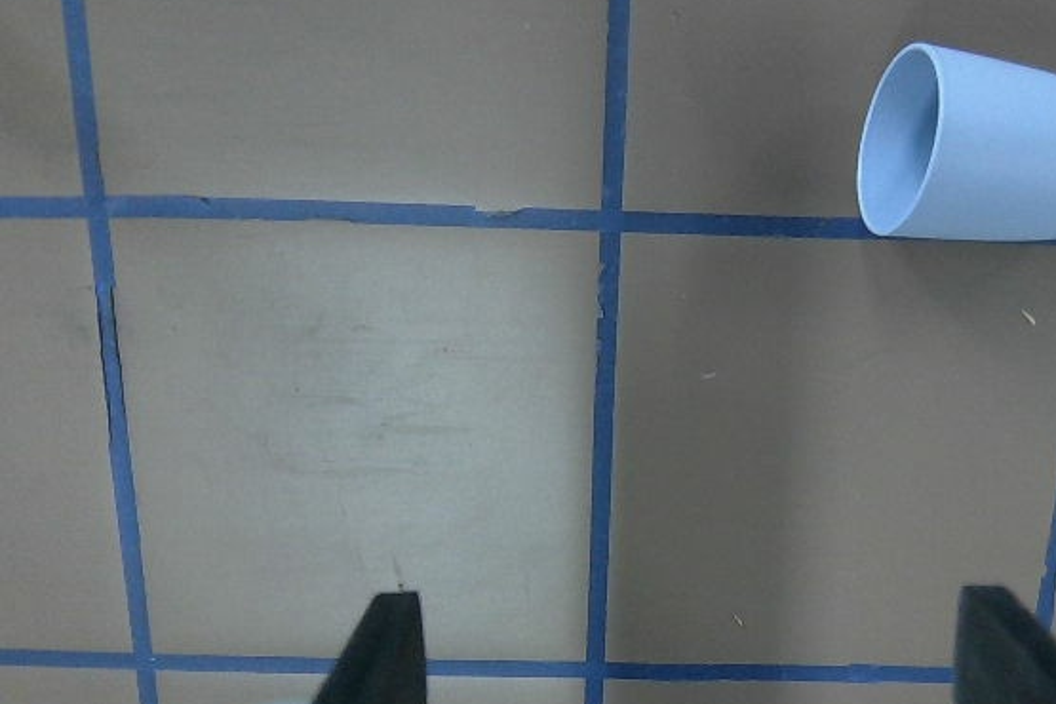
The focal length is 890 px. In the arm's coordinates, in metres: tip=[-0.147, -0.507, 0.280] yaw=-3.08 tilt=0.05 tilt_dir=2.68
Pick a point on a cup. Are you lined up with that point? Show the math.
Cup: pixel (982, 149)
Going straight down, the gripper lands at: (637, 343)
Error right in the image ≈ 0.130 m
Error up in the image ≈ 0.086 m
Image right, in the arm's axes = (cos(yaw), sin(yaw)) = (cos(-3.08), sin(-3.08)) = (-0.998, -0.062)
Image up, in the arm's axes = (-sin(yaw), cos(yaw)) = (0.062, -0.998)
Move = error right × image right + error up × image up = 0.130 × (-0.998, -0.062) + 0.086 × (0.062, -0.998) = (-0.124, -0.094) m
Goal = tip + move = (-0.147, -0.507) + (-0.124, -0.094) = (-0.271, -0.601) m
Distance to move = √((-0.124)² + (-0.094)²) = 0.156 m
Lined up (within 0.02 m)? 0.156 ≥ 0.02, so no
